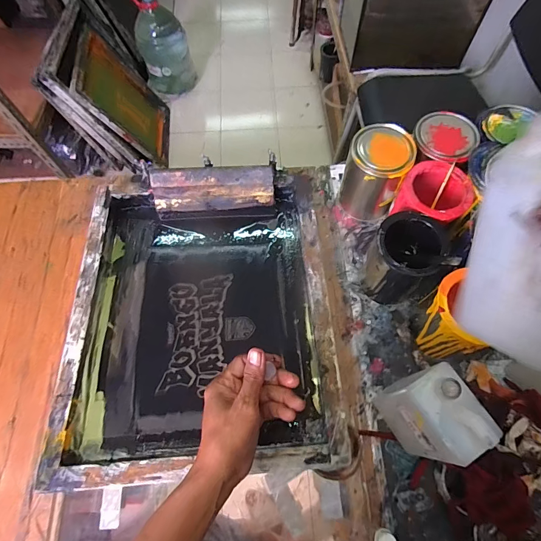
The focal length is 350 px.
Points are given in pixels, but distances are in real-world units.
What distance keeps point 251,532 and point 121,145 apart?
1.48 metres

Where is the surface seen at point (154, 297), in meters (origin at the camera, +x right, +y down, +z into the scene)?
(-0.199, 0.047, 0.612)

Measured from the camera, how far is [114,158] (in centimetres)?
159.0

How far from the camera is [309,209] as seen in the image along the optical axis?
2.099ft

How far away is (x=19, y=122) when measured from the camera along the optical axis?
1.19 metres

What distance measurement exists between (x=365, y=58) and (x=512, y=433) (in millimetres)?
1111

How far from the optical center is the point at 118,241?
2.172 ft

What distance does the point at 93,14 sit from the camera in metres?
1.46

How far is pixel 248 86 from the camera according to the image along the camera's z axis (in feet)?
6.05

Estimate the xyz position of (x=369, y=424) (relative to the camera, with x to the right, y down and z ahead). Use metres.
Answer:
(0.157, 0.242, 0.544)

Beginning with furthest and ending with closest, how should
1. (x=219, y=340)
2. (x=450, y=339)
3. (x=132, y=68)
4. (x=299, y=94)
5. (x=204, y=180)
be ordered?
(x=299, y=94)
(x=132, y=68)
(x=204, y=180)
(x=219, y=340)
(x=450, y=339)

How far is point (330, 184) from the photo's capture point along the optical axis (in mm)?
719

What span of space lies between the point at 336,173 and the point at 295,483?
57.4cm

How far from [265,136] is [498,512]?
1664mm

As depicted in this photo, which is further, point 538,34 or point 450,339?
point 538,34

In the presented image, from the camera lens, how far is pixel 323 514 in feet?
1.65

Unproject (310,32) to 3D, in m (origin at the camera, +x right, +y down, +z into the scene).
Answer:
(0.211, -1.240, 1.811)

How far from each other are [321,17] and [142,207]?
143.9cm

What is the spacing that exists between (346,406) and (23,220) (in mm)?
696

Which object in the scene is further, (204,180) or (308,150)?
(308,150)

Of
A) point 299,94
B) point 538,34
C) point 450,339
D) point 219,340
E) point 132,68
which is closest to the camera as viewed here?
point 450,339

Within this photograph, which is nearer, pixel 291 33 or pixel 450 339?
pixel 450 339

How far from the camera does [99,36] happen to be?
145.6 cm
